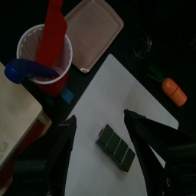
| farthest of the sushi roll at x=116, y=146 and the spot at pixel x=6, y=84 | sushi roll at x=116, y=146 |
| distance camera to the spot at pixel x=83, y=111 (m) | 0.318 |
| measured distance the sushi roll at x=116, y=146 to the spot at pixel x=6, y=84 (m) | 0.232 |
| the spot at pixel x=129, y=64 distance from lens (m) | 0.379 |
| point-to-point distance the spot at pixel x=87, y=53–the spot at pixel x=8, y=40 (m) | 0.216 |
